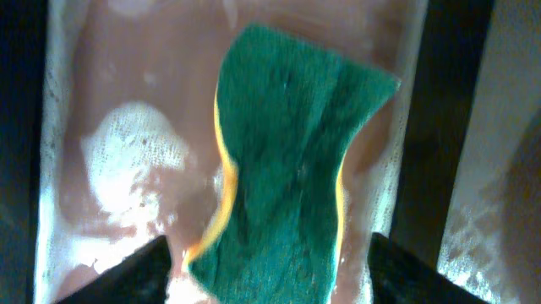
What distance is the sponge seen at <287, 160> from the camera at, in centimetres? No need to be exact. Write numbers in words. twelve centimetres
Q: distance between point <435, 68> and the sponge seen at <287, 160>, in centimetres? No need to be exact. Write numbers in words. nine centimetres
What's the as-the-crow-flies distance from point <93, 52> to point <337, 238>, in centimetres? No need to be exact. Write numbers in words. fifteen centimetres
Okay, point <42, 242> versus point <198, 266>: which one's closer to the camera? point <198, 266>
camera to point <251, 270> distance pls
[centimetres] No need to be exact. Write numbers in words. twelve centimetres
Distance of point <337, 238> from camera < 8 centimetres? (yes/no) no
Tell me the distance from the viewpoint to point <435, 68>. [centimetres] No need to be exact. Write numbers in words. thirteen centimetres
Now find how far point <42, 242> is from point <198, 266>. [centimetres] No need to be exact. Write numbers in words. nine centimetres
